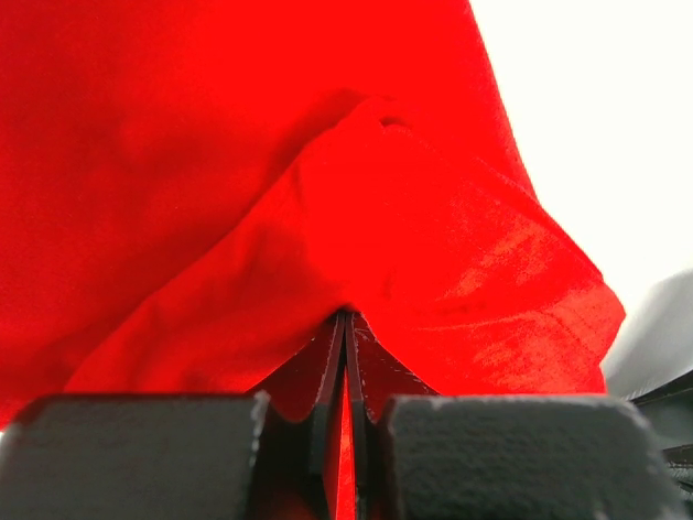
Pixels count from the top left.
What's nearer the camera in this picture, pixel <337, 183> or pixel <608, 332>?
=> Pixel <337, 183>.
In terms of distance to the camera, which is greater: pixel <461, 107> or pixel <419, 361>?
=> Pixel <419, 361>.
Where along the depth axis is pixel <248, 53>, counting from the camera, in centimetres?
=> 11.3 centimeters.
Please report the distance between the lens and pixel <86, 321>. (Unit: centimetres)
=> 13.1 centimeters.
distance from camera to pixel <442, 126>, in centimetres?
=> 13.2 centimeters.
